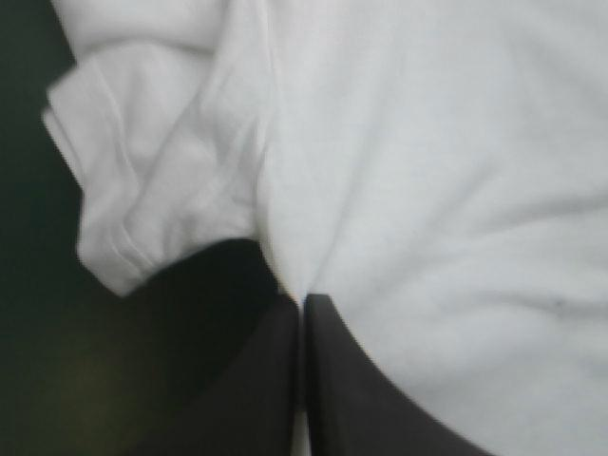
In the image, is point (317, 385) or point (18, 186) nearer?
point (317, 385)

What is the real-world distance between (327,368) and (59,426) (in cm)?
17.2

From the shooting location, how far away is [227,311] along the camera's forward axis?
0.680 ft

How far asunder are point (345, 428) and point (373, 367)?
0.021 meters

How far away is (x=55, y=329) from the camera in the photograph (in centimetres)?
20.3

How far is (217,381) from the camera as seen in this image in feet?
0.256

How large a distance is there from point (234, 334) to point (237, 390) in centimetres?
13.6

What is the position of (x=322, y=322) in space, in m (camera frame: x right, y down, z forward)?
(0.005, 0.025, 0.099)

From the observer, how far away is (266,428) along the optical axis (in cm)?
6.4

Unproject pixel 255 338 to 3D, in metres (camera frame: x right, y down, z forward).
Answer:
(-0.009, 0.026, 0.093)

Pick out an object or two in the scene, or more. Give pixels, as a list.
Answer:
- point (305,298)
- short sleeve (151,189)

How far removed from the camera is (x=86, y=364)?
203mm

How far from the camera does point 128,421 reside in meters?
0.202

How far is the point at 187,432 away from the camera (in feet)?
0.206

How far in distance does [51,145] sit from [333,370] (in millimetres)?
183

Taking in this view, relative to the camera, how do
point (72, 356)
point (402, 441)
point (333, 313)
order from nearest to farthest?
point (402, 441), point (333, 313), point (72, 356)

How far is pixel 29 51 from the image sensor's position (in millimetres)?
214

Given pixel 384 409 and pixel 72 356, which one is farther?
pixel 72 356
